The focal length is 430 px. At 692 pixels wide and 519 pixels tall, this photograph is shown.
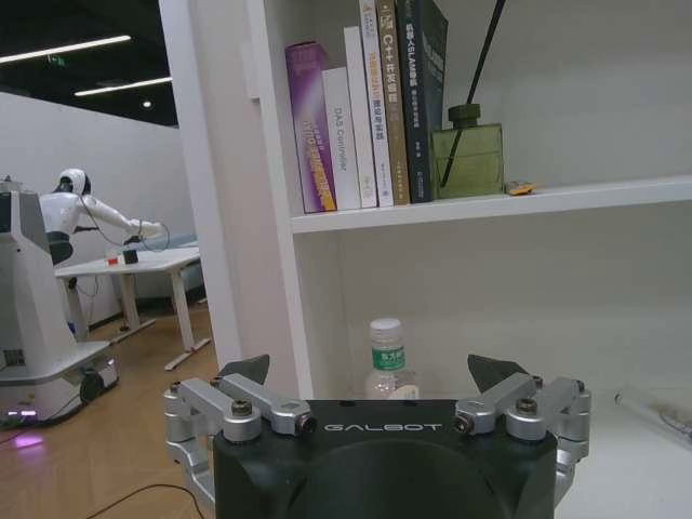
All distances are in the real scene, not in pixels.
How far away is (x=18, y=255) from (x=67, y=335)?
0.539 m

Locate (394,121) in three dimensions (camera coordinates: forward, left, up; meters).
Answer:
(0.497, -0.054, 0.169)

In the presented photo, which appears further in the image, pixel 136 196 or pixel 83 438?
pixel 136 196

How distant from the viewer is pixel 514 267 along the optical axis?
68.7cm

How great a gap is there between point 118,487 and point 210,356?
1.336 m

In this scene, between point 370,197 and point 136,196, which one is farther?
point 136,196

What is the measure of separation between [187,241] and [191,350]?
1.629 metres

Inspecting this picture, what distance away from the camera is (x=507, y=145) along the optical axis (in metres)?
0.653

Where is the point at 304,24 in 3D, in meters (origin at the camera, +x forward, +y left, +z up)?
(0.604, 0.063, 0.346)

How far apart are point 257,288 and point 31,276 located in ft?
6.903

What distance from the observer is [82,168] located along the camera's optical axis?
404.0 centimetres

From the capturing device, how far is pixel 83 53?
5.391m

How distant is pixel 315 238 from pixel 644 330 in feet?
1.778

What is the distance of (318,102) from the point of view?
0.514 m

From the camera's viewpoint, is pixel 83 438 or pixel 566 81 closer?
pixel 566 81

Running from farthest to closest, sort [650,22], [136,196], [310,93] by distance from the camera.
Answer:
[136,196]
[650,22]
[310,93]

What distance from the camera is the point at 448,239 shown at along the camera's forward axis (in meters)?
0.696

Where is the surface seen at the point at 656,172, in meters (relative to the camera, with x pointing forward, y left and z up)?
(0.624, -0.457, 0.139)

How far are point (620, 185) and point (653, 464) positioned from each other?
0.347 metres

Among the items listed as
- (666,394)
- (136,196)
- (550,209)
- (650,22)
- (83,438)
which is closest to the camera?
(550,209)

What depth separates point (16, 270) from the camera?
2196mm

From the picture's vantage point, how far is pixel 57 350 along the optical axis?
2372 millimetres

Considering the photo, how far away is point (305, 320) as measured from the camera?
1.696 feet
